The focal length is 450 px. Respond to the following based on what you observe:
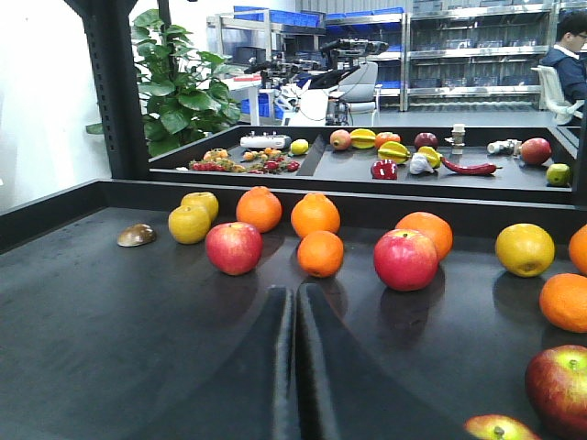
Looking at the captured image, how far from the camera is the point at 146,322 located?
64.4cm

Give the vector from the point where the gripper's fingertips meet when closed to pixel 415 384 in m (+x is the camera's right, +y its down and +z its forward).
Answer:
(0.136, 0.166, 0.385)

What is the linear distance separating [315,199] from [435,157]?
23.07 inches

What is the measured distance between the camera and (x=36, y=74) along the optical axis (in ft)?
7.856

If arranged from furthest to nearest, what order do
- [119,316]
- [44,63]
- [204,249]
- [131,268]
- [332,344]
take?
[44,63]
[204,249]
[131,268]
[119,316]
[332,344]

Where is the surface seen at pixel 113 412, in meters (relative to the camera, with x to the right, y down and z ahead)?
(-0.189, 0.217, 0.483)

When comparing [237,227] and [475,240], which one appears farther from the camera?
[475,240]

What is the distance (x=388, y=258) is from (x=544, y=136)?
1087mm

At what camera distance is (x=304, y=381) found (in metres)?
0.100

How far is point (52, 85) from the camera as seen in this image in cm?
241.8

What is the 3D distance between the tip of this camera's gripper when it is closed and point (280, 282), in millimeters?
626

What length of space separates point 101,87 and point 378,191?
2.307ft

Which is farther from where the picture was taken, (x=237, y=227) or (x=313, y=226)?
(x=313, y=226)

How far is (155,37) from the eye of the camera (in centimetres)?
260.0

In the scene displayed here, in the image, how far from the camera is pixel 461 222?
885mm

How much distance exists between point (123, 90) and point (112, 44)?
4.14 inches

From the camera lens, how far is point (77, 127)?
8.463ft

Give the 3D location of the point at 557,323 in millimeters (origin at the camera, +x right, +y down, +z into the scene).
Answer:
(332, 146, 576)

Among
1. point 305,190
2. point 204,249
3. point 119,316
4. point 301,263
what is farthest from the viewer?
point 305,190

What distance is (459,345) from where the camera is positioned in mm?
569

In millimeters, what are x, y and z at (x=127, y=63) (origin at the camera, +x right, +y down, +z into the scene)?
(-398, -347, 1103)

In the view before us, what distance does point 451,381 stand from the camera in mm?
507

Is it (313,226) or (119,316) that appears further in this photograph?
(313,226)

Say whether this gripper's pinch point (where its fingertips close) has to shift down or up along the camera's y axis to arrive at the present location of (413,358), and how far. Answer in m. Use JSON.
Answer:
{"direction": "down", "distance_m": 0.152}

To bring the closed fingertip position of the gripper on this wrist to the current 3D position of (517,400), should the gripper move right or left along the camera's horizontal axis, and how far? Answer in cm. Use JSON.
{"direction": "right", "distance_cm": 23.3}

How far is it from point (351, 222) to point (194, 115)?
1805mm

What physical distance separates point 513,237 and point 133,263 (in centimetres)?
64.5
